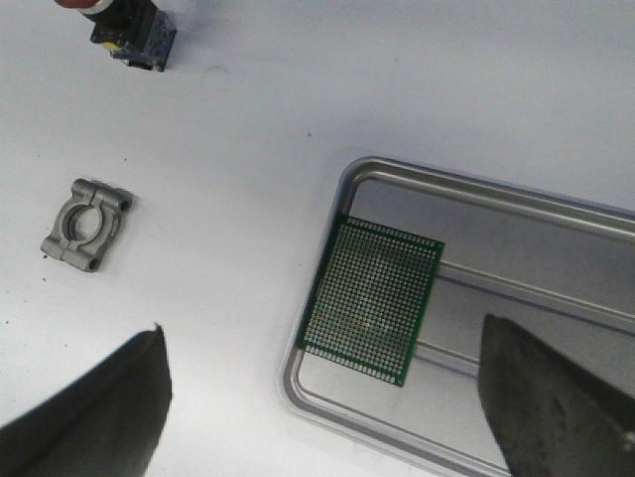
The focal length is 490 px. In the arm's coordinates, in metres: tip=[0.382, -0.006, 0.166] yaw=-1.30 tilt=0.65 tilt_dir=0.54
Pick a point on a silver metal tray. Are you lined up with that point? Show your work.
Silver metal tray: pixel (541, 260)
Where the gripper would land if it went straight down: (382, 359)
Gap right in the picture ≈ 0.085 m
Gap up in the picture ≈ 0.048 m
Picture right, in the arm's axes = (cos(yaw), sin(yaw)) = (cos(-1.30), sin(-1.30)) = (0.267, -0.964)
Picture up, in the arm's axes = (-sin(yaw), cos(yaw)) = (0.964, 0.267)
Move = gap right × picture right + gap up × picture up = 0.085 × (0.267, -0.964) + 0.048 × (0.964, 0.267) = (0.069, -0.069) m
Target = tip + move = (0.382, -0.006) + (0.069, -0.069) = (0.451, -0.075) m
Length of the move = √(0.069² + (-0.069)²) = 0.098 m
Lined up (within 0.02 m)? 0.098 ≥ 0.02, so no
